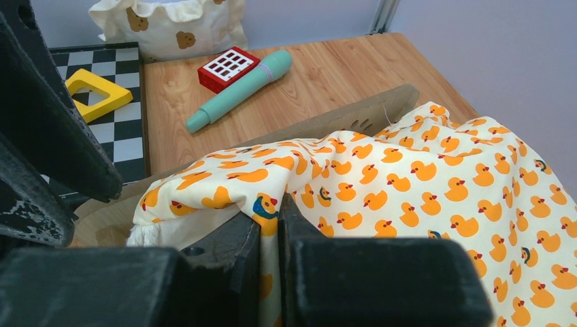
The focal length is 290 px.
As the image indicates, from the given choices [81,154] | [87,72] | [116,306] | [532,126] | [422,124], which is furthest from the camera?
[532,126]

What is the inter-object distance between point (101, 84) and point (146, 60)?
14.0cm

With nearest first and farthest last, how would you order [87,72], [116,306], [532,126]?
[116,306], [87,72], [532,126]

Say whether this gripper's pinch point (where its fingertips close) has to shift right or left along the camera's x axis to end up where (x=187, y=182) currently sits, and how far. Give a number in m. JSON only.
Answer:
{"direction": "left", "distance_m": 0.035}

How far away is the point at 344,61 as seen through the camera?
0.606 meters

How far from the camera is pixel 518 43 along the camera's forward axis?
1.537ft

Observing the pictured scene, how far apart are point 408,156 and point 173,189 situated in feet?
0.575

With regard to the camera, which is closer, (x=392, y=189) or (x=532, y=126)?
(x=392, y=189)

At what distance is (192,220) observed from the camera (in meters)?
0.124

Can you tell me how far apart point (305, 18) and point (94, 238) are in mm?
598

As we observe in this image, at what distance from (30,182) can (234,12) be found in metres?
0.529

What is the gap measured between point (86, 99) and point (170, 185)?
394 mm

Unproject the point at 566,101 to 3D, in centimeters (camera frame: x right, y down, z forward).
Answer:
(41.5, -8.9, 42.8)

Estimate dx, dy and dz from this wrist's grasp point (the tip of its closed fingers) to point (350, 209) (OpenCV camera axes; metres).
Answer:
(0.052, 0.016, 0.058)

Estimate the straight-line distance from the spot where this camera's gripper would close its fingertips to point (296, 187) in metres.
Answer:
0.020

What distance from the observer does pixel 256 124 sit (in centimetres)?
48.0

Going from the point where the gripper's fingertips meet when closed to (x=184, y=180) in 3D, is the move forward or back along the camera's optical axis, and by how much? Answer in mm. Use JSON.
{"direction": "back", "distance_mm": 26}

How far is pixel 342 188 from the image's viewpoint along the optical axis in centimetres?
21.4

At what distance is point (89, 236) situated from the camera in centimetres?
23.1

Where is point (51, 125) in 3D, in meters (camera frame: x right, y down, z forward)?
(-0.096, -0.015, 0.119)

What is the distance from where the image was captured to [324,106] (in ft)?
1.706

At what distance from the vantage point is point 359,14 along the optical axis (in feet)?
2.272

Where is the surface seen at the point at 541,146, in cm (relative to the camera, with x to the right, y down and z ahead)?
(41.7, -2.6, 46.9)

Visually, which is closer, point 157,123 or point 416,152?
point 416,152

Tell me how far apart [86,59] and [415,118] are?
1.676 feet

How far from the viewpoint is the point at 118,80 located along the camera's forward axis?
0.456 metres

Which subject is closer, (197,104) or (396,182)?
(396,182)
